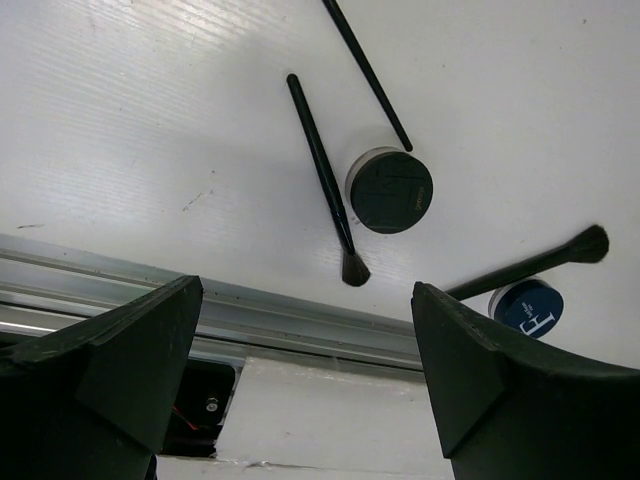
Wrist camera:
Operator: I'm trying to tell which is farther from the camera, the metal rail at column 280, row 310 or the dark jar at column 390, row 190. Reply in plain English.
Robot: Between the metal rail at column 280, row 310 and the dark jar at column 390, row 190, the one lying at greater depth is the metal rail.
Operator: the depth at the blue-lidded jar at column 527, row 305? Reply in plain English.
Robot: The camera sees the blue-lidded jar at column 527, row 305 at a depth of 36.4cm.
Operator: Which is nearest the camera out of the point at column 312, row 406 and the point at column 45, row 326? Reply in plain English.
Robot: Of the point at column 312, row 406 and the point at column 45, row 326, the shallower in depth is the point at column 45, row 326.
